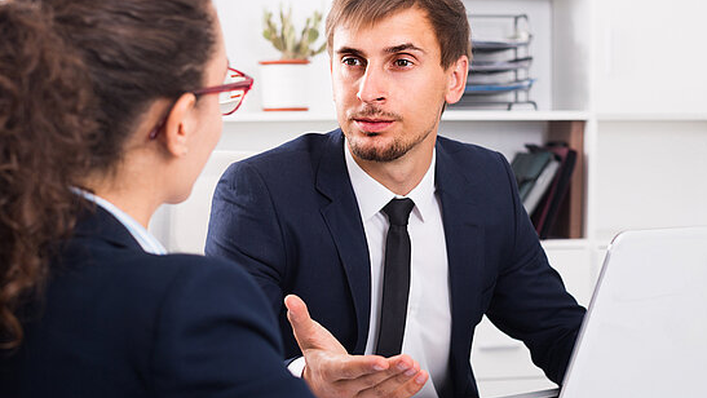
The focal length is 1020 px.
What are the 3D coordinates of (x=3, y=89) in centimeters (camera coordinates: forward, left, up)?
(77, 27, 8)

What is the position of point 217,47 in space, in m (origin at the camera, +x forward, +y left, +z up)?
(0.96, 0.13, 0.14)

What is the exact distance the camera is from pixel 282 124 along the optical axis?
309 cm

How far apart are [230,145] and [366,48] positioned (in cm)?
128

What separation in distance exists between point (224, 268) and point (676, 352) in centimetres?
60

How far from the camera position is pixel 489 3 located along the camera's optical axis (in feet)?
10.6

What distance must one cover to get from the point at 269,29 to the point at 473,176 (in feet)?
4.05

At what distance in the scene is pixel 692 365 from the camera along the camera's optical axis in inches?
46.8

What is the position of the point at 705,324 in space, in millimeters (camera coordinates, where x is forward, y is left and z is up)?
(1165, -397, -142)

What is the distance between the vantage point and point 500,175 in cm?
192

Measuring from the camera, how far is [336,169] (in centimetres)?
178

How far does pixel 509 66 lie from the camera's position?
3.15 m

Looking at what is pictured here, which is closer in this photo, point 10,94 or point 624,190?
point 10,94

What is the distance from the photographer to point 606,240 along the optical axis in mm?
3120

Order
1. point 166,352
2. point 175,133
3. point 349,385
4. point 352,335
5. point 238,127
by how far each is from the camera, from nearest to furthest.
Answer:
point 166,352
point 175,133
point 349,385
point 352,335
point 238,127

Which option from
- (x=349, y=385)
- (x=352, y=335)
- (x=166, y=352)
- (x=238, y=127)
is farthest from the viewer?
(x=238, y=127)

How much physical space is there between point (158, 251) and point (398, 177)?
0.97 meters

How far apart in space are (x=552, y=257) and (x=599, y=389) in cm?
195

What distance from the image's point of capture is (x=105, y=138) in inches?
34.7

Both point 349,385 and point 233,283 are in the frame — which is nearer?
point 233,283

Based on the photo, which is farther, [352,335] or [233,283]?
[352,335]

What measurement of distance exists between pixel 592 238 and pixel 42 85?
248cm

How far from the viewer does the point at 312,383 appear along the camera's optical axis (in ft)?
4.35
